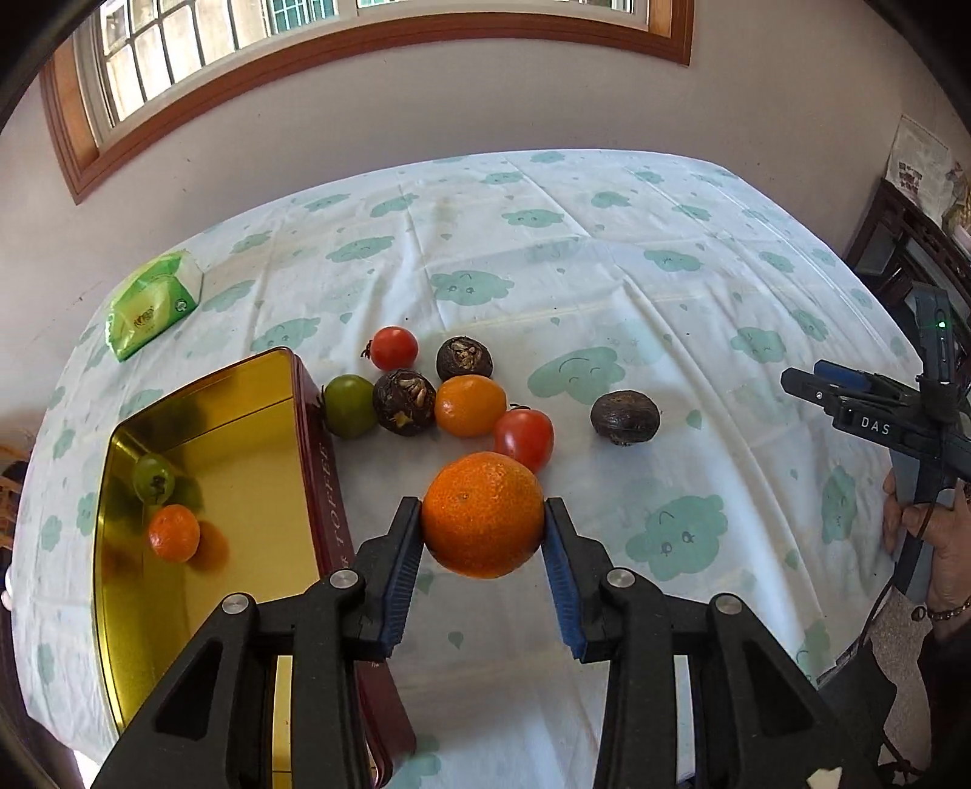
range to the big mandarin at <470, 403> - 197mm
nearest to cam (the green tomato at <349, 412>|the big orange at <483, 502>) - the big orange
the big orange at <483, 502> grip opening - 36mm
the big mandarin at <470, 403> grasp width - 38mm
